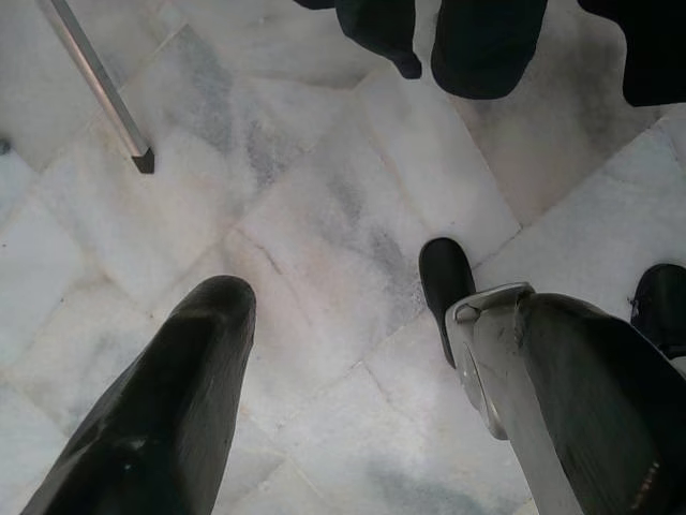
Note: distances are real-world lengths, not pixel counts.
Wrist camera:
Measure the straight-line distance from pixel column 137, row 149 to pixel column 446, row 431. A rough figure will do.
63 centimetres
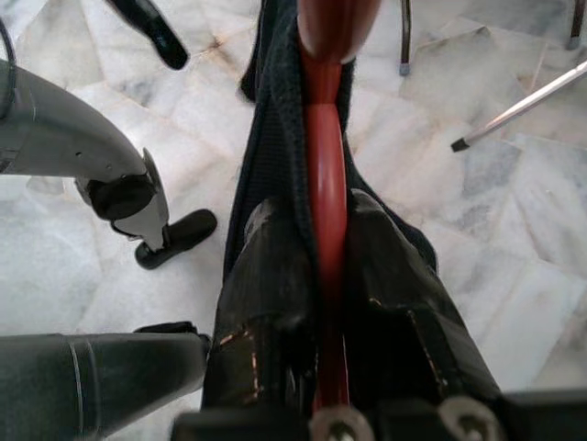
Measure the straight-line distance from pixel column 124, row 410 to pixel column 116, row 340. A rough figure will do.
5 centimetres
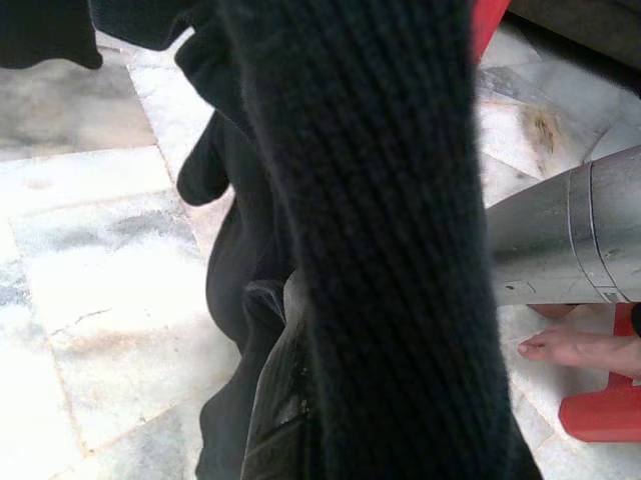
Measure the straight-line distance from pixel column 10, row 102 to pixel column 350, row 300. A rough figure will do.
107 centimetres
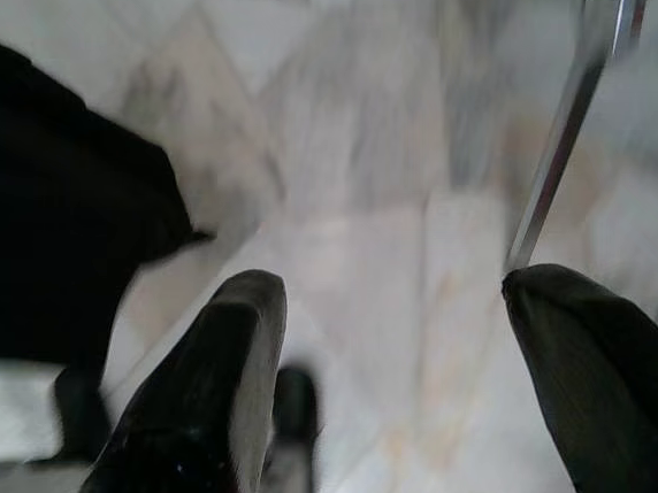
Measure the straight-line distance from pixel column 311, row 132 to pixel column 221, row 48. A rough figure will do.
19 centimetres
